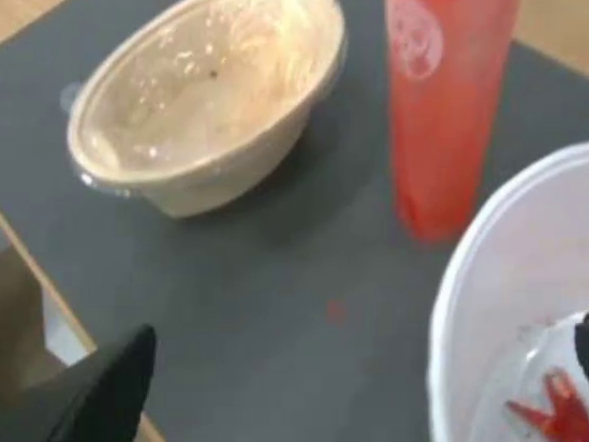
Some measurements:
the surface at (319, 294)-to-surface at (264, 109) depth gap (cm): 8.3
spatial distance the surface at (562, 387) to the red cup located at (445, 77) (cm): 14.3
distance from camera to the red cup located at (445, 77) (cm): 27.9
camera range to the surface at (562, 387) (cm): 27.6
range to the surface at (35, 332) (cm): 139.5
distance camera to the surface at (412, 3) (cm): 26.6
farther-by the surface at (20, 10) vs the surface at (504, 202) (cm): 35.1
